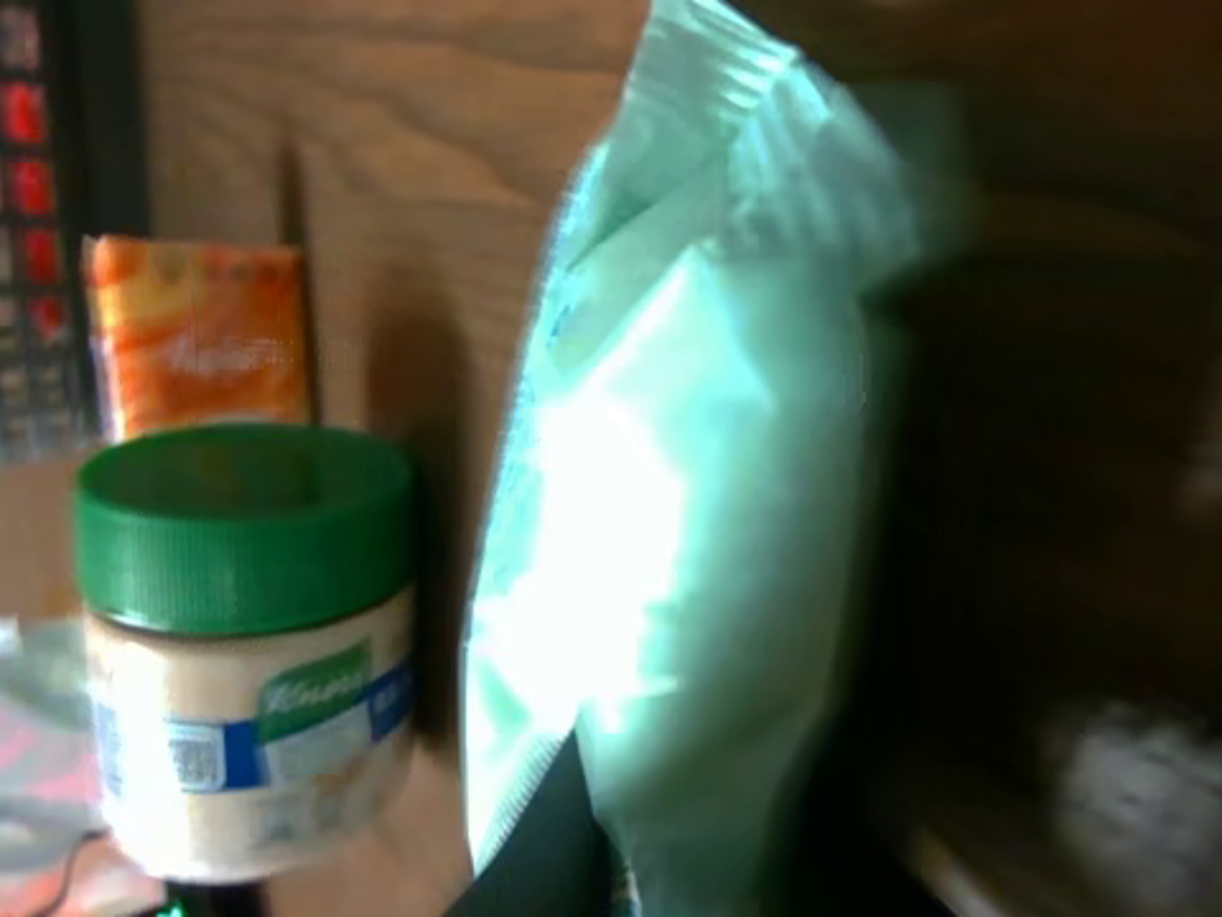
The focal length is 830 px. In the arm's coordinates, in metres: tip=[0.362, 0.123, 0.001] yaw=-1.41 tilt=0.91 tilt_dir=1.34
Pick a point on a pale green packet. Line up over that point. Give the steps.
Pale green packet: pixel (765, 199)
Spot straight below the gripper: (771, 717)
Error right in the image ~ 0.015 m
Error up in the image ~ 0.060 m
Image right, in the arm's axes = (cos(yaw), sin(yaw)) = (cos(-1.41), sin(-1.41)) = (0.160, -0.987)
Image up, in the arm's axes = (-sin(yaw), cos(yaw)) = (0.987, 0.160)
Move = error right * image right + error up * image up = 0.015 * (0.160, -0.987) + 0.060 * (0.987, 0.160) = (0.062, -0.005) m
Goal = tip + move = (0.362, 0.123) + (0.062, -0.005) = (0.424, 0.118) m
Distance to move = sqrt(0.062**2 + (-0.005)**2) = 0.062 m
Already lined up (within 0.02 m)? 0.062 >= 0.02, so no
